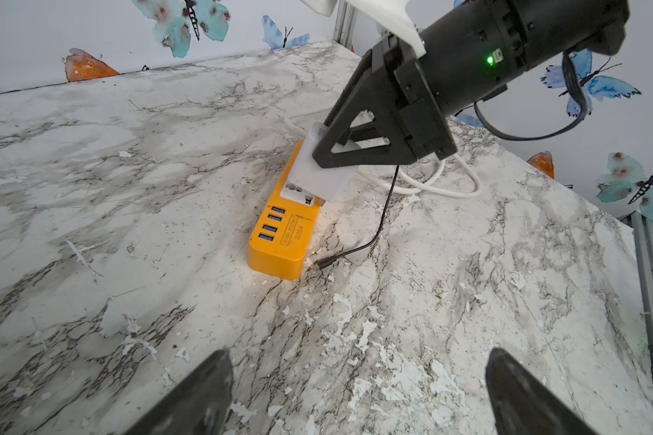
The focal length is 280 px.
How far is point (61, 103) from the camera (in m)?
0.315
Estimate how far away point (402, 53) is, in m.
0.161
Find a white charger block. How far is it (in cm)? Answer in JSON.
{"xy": [321, 182], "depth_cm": 22.8}
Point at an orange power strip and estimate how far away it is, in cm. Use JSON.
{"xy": [280, 239], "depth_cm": 23.4}
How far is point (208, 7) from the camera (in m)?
0.450
